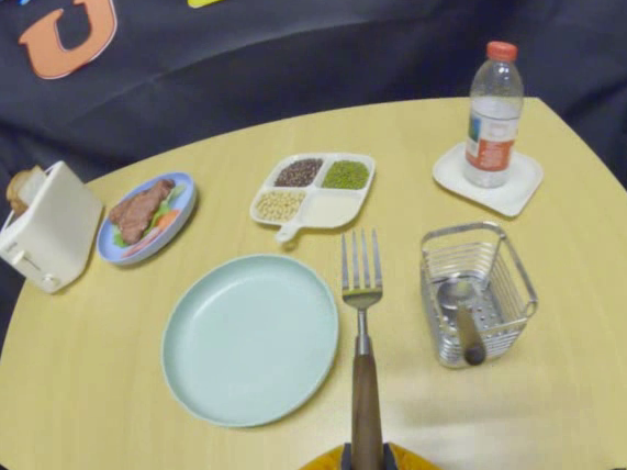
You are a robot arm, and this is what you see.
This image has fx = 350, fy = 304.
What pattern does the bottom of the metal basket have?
Small round holes
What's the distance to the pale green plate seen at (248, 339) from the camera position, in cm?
Roughly 36.2 cm.
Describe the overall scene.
A fork is held over a yellowish table set with an empty round plate, a plate of food, a divided dish of beans and grains, and a wire basket with a utensil in it. A bottle stands on a small dish at the back, and a toaster with bread is on the left. A dark cloth hangs behind the table.
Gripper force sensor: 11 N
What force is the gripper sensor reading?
11 N
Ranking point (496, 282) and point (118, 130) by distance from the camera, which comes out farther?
Point (118, 130) is more distant.
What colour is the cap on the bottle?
Red
